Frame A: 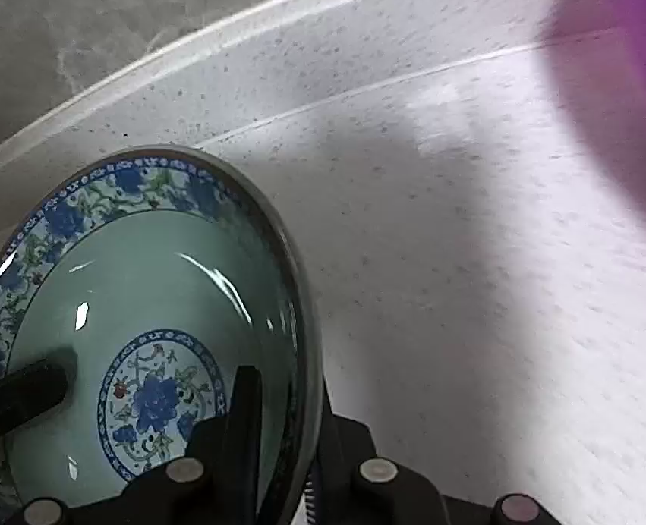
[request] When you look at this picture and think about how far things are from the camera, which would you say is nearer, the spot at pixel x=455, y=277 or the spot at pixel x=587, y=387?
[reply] The spot at pixel x=587, y=387
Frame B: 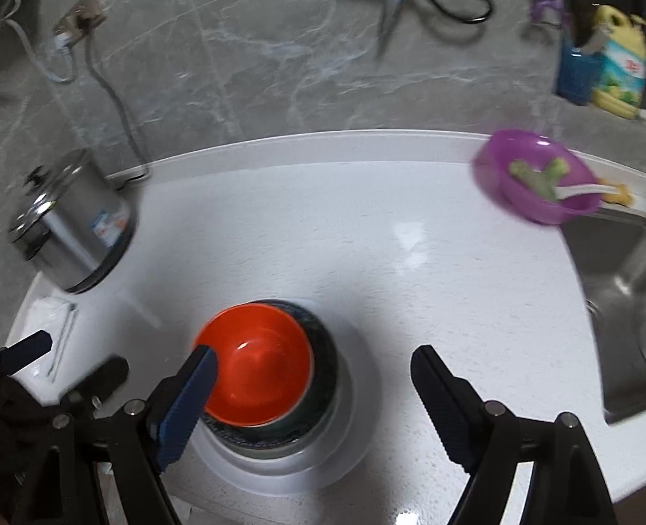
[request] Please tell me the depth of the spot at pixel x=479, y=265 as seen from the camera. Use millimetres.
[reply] 334 mm
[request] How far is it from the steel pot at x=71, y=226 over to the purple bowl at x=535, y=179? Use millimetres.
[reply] 718 mm
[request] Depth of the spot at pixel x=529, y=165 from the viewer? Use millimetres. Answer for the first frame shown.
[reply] 178 mm
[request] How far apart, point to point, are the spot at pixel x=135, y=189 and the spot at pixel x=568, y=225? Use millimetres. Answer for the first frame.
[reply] 162 mm
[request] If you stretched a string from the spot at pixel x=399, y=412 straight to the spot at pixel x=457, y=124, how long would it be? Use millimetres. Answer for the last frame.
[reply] 447 mm
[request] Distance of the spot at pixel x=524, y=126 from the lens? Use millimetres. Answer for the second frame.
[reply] 381 mm
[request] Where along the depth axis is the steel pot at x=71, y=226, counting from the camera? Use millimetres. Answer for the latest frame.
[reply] 345 mm
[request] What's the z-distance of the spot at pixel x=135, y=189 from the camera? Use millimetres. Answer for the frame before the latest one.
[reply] 147 mm
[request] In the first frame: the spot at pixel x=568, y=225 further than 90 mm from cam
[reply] Yes
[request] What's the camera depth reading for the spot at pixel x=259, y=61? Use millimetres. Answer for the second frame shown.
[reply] 377 mm
